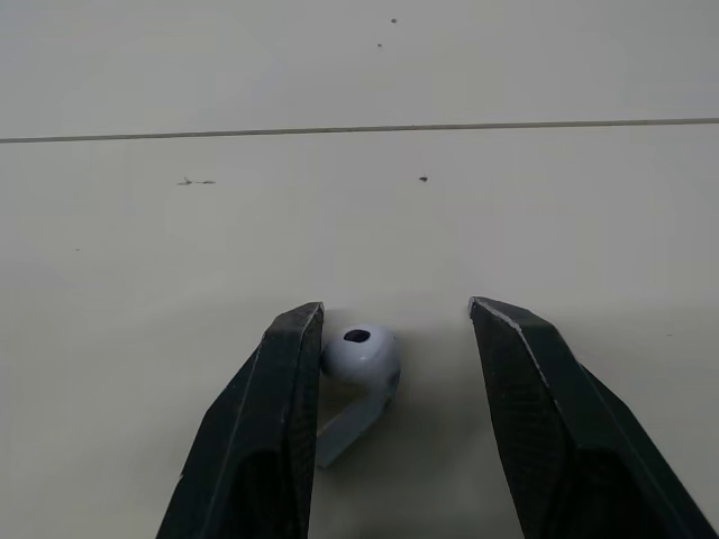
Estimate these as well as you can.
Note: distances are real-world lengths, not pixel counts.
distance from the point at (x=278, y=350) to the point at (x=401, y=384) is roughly four centimetres
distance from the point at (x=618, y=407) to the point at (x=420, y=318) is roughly five centimetres
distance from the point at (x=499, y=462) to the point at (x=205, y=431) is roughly six centimetres
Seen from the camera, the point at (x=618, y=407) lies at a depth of six centimetres.
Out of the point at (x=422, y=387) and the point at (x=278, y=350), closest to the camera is the point at (x=278, y=350).
